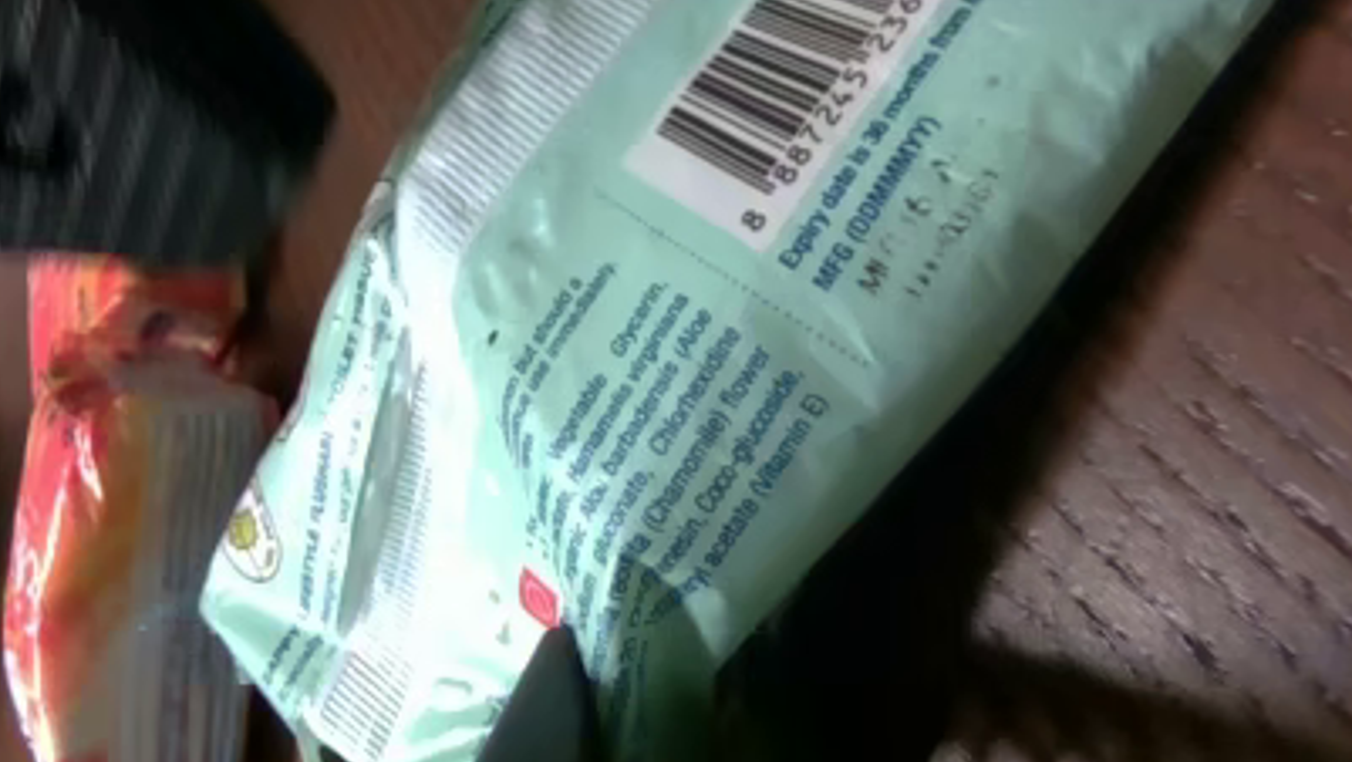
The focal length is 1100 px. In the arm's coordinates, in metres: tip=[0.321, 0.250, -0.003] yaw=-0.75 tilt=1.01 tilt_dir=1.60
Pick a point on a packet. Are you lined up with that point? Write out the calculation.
Packet: pixel (868, 15)
Spot straight below the gripper: (722, 707)
Error right in the image ~ 0.035 m
Error up in the image ~ 0.049 m
Image right, in the arm's axes = (cos(yaw), sin(yaw)) = (cos(-0.75), sin(-0.75)) = (0.732, -0.682)
Image up, in the arm's axes = (-sin(yaw), cos(yaw)) = (0.682, 0.732)
Move = error right * image right + error up * image up = 0.035 * (0.732, -0.682) + 0.049 * (0.682, 0.732) = (0.059, 0.012) m
Target = tip + move = (0.321, 0.250) + (0.059, 0.012) = (0.380, 0.262) m
Distance to move = sqrt(0.059**2 + 0.012**2) = 0.060 m
Lined up (within 0.02 m)? 0.060 >= 0.02, so no
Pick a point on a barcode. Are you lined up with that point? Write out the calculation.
Barcode: pixel (770, 99)
Spot straight below the gripper: (722, 707)
Error right in the image ~ 0.028 m
Error up in the image ~ 0.044 m
Image right, in the arm's axes = (cos(yaw), sin(yaw)) = (cos(-0.75), sin(-0.75)) = (0.732, -0.682)
Image up, in the arm's axes = (-sin(yaw), cos(yaw)) = (0.682, 0.732)
Move = error right * image right + error up * image up = 0.028 * (0.732, -0.682) + 0.044 * (0.682, 0.732) = (0.051, 0.013) m
Target = tip + move = (0.321, 0.250) + (0.051, 0.013) = (0.372, 0.263) m
Distance to move = sqrt(0.051**2 + 0.013**2) = 0.053 m
Lined up (within 0.02 m)? 0.053 >= 0.02, so no
